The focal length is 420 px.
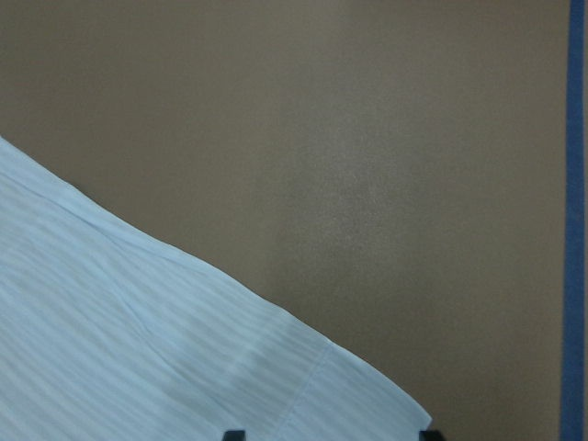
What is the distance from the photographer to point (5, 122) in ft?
0.78

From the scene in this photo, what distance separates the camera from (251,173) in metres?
0.23

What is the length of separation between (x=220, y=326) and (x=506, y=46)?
243 millimetres

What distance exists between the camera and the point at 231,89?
250 mm

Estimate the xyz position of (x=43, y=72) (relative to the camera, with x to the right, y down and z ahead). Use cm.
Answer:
(-15.0, -8.8, 25.3)

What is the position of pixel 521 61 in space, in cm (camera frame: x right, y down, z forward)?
(14.1, -9.8, 26.4)

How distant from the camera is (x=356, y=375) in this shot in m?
0.18

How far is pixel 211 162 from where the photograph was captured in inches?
9.03

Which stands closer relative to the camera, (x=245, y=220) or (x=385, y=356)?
(x=385, y=356)

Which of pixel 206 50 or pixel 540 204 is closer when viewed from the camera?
pixel 540 204

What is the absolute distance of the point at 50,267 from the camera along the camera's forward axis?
20.2 centimetres

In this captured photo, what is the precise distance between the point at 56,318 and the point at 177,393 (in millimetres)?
66

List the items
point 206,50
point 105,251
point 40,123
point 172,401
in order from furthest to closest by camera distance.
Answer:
point 206,50 → point 40,123 → point 105,251 → point 172,401

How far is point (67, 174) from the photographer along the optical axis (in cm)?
22.5

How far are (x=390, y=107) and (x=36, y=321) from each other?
0.695ft

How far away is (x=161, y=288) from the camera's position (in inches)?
7.81

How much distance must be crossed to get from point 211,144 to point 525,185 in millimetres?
171

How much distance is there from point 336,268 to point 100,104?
0.16 m

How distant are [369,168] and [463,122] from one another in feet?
0.21

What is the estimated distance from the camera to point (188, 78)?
253 millimetres

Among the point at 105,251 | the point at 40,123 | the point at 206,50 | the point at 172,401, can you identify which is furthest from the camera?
the point at 206,50

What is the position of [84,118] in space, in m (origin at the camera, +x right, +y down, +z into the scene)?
(-0.119, -0.057, 0.239)
